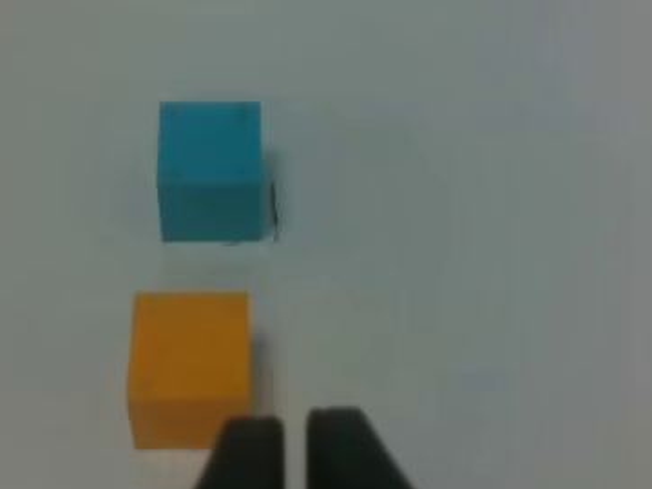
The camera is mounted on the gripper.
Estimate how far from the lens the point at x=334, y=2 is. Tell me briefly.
52.9 centimeters or so.
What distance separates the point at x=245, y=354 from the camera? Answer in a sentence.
I'd say 36.9 centimeters.
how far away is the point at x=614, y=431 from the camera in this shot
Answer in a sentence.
I'd say 40.6 centimeters.
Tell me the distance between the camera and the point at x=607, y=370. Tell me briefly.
42.1 centimeters, roughly.
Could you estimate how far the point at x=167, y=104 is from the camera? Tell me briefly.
43.2 centimeters or so.
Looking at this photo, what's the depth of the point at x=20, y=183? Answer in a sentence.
Its depth is about 45.1 centimeters.
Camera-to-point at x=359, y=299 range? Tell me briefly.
43.1 centimeters, roughly.
